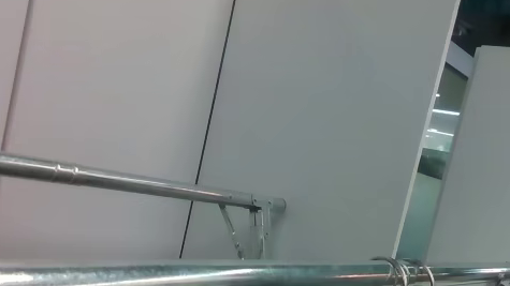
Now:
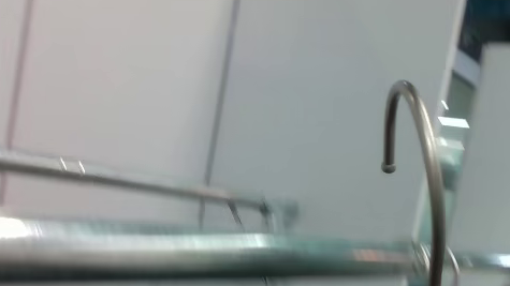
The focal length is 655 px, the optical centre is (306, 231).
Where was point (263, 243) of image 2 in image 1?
[249, 270]
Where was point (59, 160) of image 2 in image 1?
[56, 161]
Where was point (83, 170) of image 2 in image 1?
[77, 173]
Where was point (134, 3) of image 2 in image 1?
[131, 4]
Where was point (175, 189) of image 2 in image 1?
[167, 189]
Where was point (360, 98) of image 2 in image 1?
[349, 103]
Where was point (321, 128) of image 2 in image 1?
[311, 130]
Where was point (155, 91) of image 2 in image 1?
[149, 90]
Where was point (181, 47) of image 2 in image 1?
[177, 47]
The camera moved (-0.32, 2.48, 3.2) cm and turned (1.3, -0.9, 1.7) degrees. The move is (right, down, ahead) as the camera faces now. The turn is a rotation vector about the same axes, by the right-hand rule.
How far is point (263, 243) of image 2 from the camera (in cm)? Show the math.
Same point in image 1: (249, 270)
Lens distortion: small
Without the rotation = (249, 270) rotated by (-1.3, 0.9, -1.7) degrees = (261, 286)
Parallax in y = 286 - 243 = 43 px
Pixels from centre = 286 - 231 = 55 px
Depth = (focal length · move down - pixels from centre · move ahead) / parallax = (655 · 2.48 - 55 · 3.2) / 43 = (1624.4 - 176) / 43 = 1448.4 / 43 = 33.7 cm
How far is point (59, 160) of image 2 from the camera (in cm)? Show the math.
Same point in image 1: (56, 161)
Lens distortion: small
Without the rotation = (56, 161) rotated by (-1.3, 0.9, -1.7) degrees = (66, 184)
Parallax in y = 184 - 160 = 24 px
Pixels from centre = 184 - 231 = -47 px
Depth = (focal length · move down - pixels from centre · move ahead) / parallax = (655 · 2.48 - (-47) · 3.2) / 24 = (1624.4 - (-150.4)) / 24 = 1774.8 / 24 = 74.0 cm
